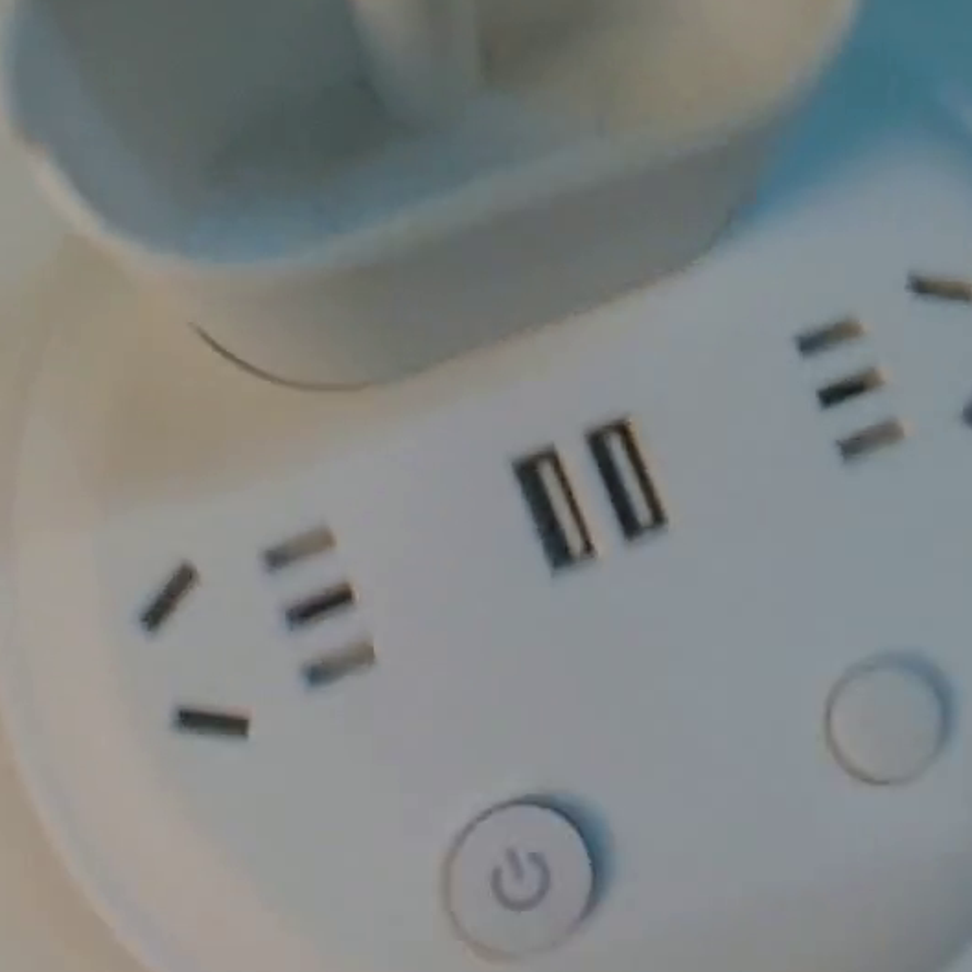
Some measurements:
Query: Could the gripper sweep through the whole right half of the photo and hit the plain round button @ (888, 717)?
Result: Yes.
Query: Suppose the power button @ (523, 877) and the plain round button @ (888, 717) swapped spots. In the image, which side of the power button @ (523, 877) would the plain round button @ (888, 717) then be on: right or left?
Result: Left.
